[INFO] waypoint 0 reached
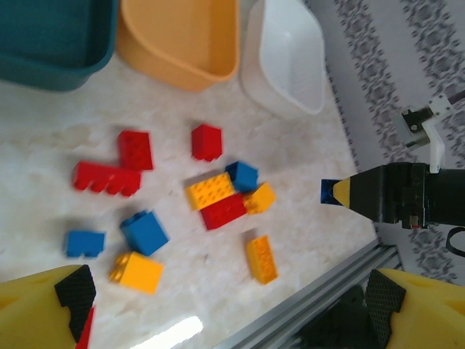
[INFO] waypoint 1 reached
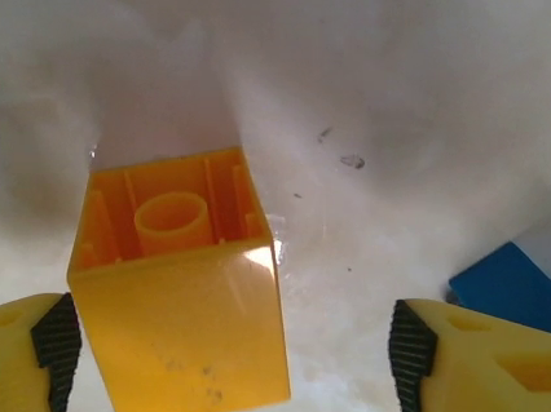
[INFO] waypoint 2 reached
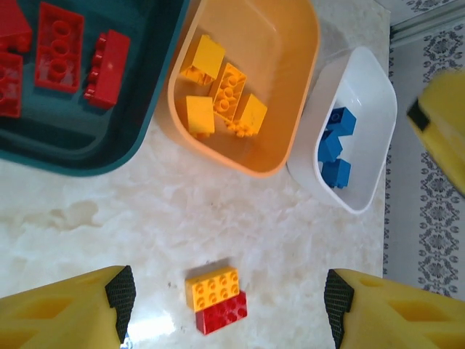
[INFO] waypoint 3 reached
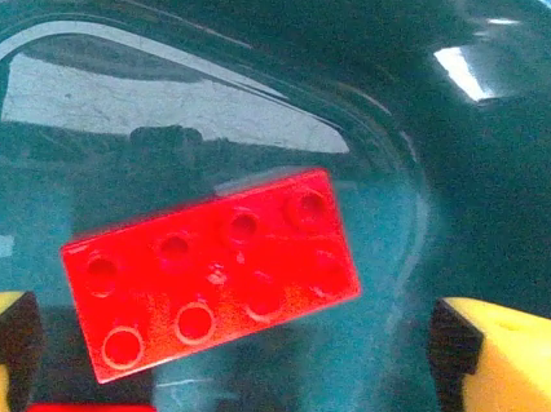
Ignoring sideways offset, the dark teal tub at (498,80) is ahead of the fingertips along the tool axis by 1.0 inches.
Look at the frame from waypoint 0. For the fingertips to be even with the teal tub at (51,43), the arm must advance 10.7 inches.
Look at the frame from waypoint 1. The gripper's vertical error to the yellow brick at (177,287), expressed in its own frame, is 0.6 inches up.
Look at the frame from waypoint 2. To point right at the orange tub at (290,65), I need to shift 3.3 inches to the right and 1.5 inches up.
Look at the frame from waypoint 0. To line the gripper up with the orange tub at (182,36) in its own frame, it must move 2.9 inches up.
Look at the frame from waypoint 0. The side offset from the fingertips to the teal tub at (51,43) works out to 7.8 inches to the left.
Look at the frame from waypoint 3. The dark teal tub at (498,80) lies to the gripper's right.
